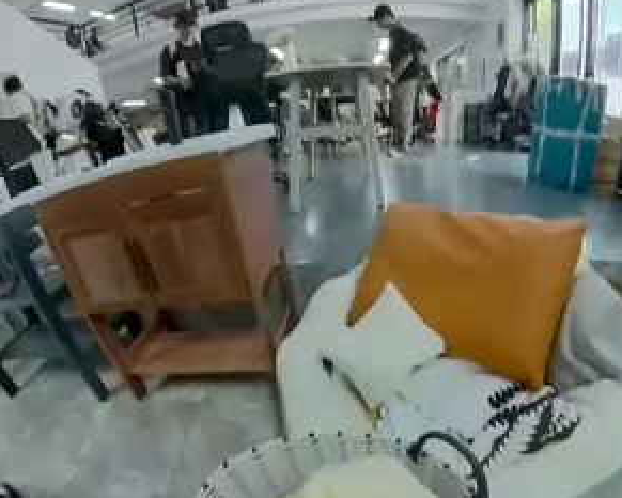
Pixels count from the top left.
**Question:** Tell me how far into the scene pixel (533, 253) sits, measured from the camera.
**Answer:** about 63 centimetres

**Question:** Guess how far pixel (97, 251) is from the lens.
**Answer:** about 82 centimetres

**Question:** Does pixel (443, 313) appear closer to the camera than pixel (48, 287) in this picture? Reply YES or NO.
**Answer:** YES

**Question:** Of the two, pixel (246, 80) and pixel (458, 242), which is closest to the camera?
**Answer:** pixel (458, 242)

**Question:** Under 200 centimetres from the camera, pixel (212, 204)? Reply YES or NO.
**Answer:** YES

